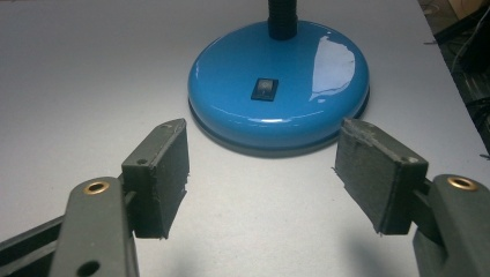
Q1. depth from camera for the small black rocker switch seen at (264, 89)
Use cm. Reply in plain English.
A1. It's 17.1 centimeters away.

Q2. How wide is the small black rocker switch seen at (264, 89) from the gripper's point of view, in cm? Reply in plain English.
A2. 1.4 centimeters or so.

